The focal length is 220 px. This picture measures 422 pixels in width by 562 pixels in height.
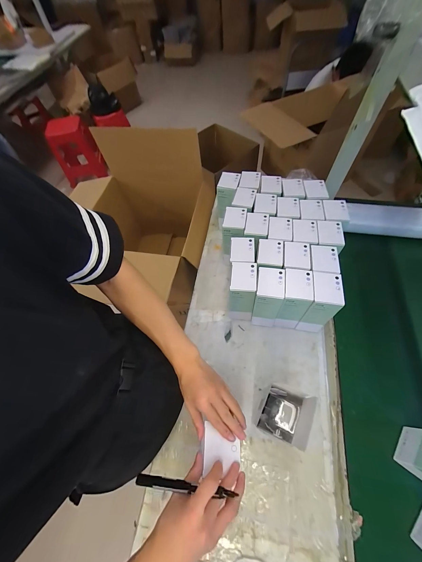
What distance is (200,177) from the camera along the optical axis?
956 millimetres

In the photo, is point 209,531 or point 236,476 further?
point 236,476

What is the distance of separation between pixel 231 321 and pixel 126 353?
1.197 ft

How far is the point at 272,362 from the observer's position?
60.8 centimetres

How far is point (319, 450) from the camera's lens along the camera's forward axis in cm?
50.8

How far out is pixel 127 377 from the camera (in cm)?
37.2

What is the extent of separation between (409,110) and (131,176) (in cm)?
103.6

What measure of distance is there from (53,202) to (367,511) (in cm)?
91.9

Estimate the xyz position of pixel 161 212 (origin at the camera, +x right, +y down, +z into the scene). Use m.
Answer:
(-0.284, -0.392, 1.257)

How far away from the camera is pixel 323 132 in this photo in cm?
108.6

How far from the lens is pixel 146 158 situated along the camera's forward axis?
3.109 ft

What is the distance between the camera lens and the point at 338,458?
1.640ft

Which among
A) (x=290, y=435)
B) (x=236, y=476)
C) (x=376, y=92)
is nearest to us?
(x=236, y=476)

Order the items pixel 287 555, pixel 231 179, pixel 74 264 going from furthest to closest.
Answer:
pixel 231 179, pixel 287 555, pixel 74 264

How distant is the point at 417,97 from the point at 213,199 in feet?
2.465

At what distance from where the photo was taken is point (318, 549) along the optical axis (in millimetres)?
433

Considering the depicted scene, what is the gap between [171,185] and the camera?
1.056 metres

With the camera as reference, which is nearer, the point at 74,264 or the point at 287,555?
the point at 74,264

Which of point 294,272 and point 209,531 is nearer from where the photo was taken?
point 209,531

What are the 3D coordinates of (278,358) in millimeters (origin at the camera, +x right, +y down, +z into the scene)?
(186, 216, 612)

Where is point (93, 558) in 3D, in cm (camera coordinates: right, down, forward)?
(-25.0, 59.1, 46.9)

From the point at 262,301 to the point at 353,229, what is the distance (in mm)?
526

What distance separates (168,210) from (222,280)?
2.194 feet
